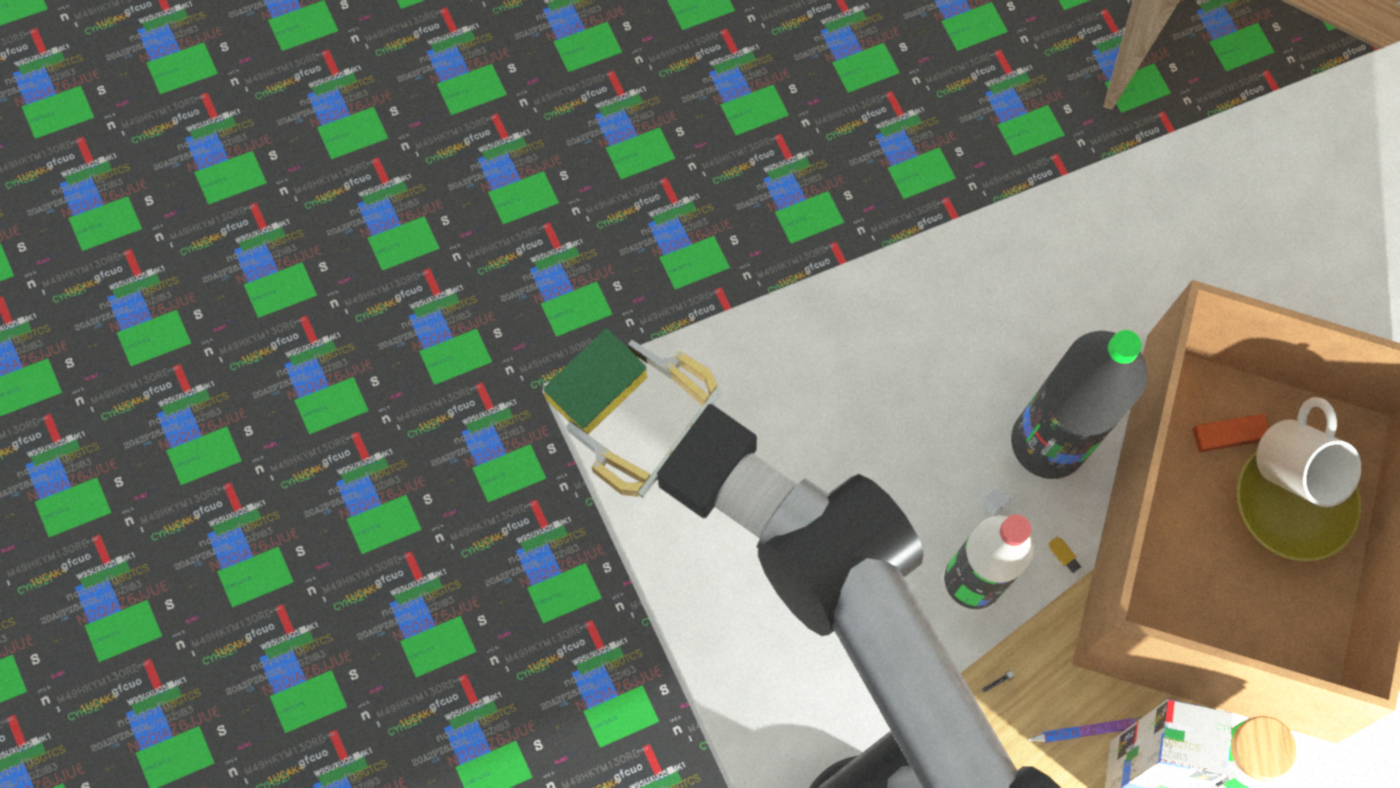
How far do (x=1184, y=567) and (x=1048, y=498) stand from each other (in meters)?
0.17

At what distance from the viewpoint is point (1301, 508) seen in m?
2.75

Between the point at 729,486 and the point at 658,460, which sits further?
the point at 658,460

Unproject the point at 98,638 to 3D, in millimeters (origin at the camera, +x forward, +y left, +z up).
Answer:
(3269, 798, -324)

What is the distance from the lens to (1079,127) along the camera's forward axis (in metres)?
3.69

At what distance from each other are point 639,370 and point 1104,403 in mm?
484

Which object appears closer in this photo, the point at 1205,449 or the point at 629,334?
the point at 1205,449

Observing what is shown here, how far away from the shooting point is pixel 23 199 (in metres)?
3.46

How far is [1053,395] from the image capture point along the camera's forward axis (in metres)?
2.57

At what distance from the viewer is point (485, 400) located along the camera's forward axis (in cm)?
344.3

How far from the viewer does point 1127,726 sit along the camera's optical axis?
2.64 metres

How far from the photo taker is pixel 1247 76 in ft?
12.33

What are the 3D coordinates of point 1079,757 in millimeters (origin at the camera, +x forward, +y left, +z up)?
(2630, -405, -388)

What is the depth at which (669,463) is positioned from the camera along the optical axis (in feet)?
7.78

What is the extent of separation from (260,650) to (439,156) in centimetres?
76.6

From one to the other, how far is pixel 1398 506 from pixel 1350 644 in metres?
0.16

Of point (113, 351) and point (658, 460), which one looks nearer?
point (658, 460)
